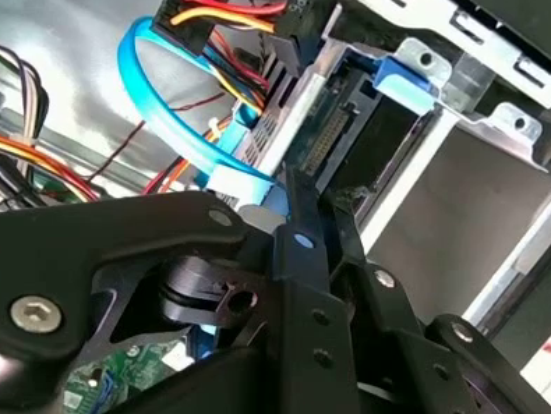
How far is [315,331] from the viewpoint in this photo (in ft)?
0.283

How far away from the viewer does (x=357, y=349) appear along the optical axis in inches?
4.25

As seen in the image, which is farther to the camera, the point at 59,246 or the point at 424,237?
the point at 424,237

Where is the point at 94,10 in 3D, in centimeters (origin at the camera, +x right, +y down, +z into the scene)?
(-9.3, -10.1, 28.8)

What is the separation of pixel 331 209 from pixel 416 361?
2.51 inches

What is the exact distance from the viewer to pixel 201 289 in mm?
109

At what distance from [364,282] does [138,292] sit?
0.047 metres

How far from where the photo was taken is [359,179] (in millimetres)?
174

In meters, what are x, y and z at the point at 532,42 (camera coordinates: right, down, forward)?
(0.065, -0.042, 0.144)

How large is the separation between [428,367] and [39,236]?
2.57 inches

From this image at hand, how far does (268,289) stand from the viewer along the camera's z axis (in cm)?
10.3

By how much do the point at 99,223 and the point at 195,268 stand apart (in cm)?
2.2

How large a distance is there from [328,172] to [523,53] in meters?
0.062

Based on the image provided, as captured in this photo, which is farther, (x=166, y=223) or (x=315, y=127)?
(x=315, y=127)

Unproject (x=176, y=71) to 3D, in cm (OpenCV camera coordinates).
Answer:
(-5.4, -7.3, 30.4)

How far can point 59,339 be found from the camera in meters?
0.068

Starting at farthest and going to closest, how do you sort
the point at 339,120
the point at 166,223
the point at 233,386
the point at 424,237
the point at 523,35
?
the point at 424,237, the point at 339,120, the point at 523,35, the point at 166,223, the point at 233,386

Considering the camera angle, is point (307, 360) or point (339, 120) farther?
point (339, 120)

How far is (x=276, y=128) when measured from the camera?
0.594 feet

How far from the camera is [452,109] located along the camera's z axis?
16.6 centimetres

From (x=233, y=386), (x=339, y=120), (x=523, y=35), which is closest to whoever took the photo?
(x=233, y=386)

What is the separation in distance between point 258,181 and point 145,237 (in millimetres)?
64

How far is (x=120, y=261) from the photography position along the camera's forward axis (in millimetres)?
89
